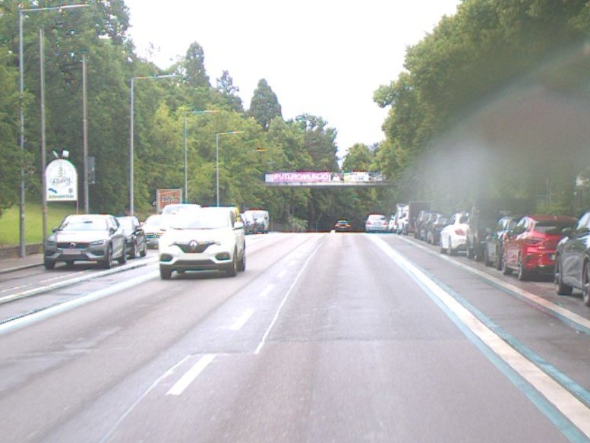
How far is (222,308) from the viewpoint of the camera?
20.1 m

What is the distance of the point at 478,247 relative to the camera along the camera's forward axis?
3781 cm

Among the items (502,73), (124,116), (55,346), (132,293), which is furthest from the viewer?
(124,116)

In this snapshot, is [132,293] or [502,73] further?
[502,73]

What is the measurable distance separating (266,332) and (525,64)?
25.4m

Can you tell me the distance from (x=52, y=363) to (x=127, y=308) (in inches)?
273

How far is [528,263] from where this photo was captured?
88.9 ft

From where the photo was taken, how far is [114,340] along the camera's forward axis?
51.1 feet

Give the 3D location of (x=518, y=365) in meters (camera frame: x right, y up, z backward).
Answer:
(2.25, -1.38, -12.23)

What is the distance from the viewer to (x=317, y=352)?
13.7 m

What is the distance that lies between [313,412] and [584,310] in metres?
9.85

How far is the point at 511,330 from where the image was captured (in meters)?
15.7

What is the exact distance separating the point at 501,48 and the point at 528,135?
1060cm

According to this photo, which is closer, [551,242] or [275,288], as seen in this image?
[275,288]

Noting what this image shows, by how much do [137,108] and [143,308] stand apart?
5913 centimetres

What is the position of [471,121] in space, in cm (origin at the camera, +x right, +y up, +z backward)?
(821, 444, -5644)

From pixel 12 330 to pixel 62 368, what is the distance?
16.2ft

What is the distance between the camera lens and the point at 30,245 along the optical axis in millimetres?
44956

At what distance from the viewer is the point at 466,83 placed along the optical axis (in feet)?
157

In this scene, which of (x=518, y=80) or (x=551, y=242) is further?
(x=518, y=80)

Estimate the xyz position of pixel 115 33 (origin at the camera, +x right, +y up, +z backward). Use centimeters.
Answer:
(-1151, 1155, -8064)

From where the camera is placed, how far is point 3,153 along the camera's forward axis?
39997mm

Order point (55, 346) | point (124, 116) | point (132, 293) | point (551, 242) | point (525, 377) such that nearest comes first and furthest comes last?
point (525, 377) → point (55, 346) → point (132, 293) → point (551, 242) → point (124, 116)
